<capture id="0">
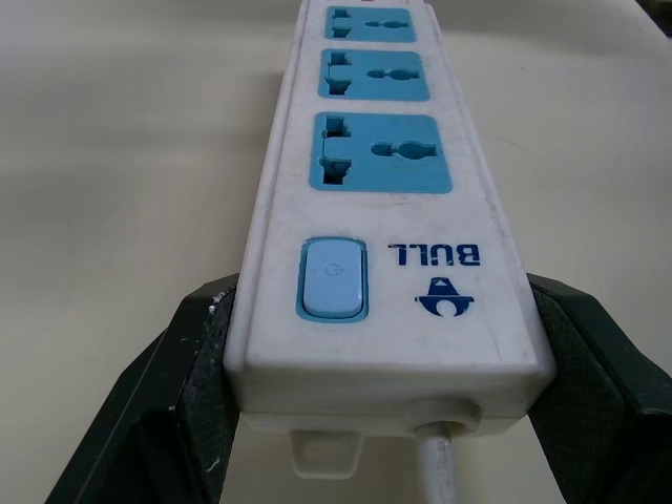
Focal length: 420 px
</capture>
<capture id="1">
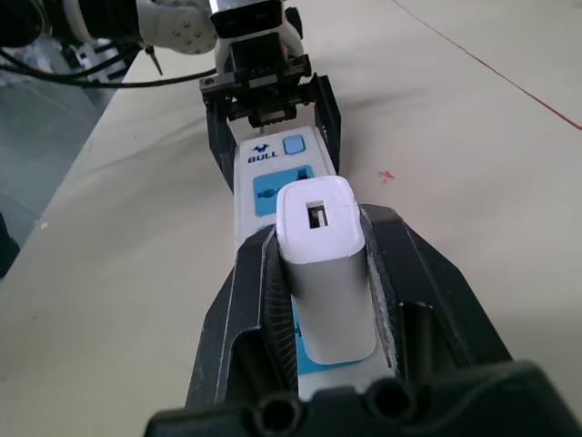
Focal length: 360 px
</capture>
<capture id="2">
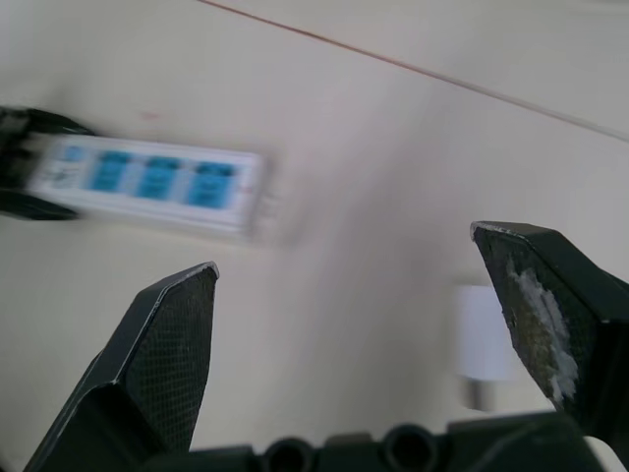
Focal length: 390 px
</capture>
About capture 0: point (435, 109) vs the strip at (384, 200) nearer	strip at (384, 200)
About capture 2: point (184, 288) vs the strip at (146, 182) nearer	point (184, 288)
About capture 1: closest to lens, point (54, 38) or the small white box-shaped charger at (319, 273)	small white box-shaped charger at (319, 273)
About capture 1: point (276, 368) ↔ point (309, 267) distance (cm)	2.6
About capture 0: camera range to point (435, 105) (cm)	11.9
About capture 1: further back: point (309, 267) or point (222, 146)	point (222, 146)
